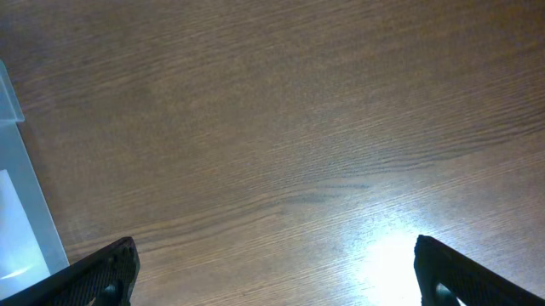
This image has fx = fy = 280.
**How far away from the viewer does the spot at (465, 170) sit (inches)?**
About 11.9in.

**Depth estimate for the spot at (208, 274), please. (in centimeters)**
About 29.4cm.

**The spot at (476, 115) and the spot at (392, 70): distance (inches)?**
About 4.2in.

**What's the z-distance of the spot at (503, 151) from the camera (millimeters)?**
About 304mm.

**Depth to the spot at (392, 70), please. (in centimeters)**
About 29.0cm.

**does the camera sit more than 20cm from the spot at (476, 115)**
Yes.

